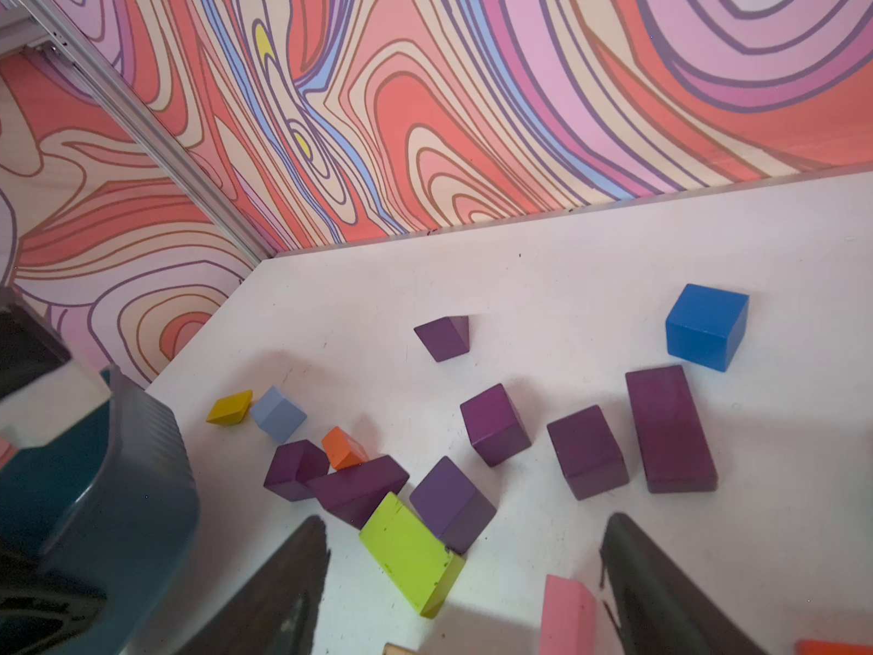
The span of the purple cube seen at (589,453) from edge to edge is 1.2 in.
